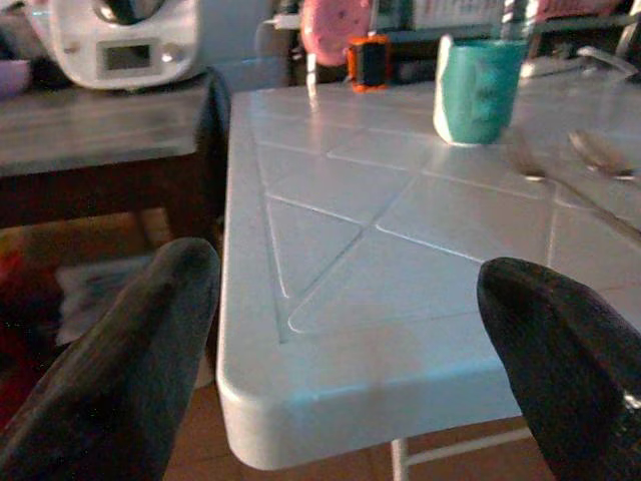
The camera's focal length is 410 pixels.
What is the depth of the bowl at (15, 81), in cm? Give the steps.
True size ≈ 6.9 cm
Edge pixels: (15, 60), (15, 94)
Size in the image = 94 - 60 = 34 px
Depth = focal length · true size / size in the image = 410 · 6.9 / 34 = 83.2 cm
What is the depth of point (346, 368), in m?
0.169
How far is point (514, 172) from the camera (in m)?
0.336
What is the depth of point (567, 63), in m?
0.773
